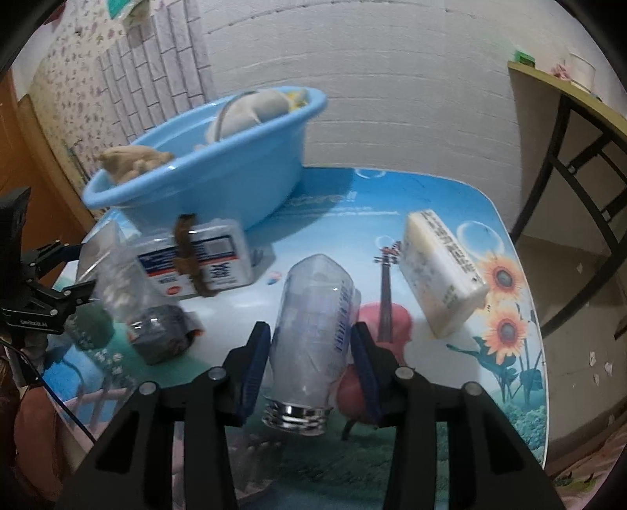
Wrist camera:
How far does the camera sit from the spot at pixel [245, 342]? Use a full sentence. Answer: The range from the camera to the spot at pixel [245, 342] is 0.141 meters.
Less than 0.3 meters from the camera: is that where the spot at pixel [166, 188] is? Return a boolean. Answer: True
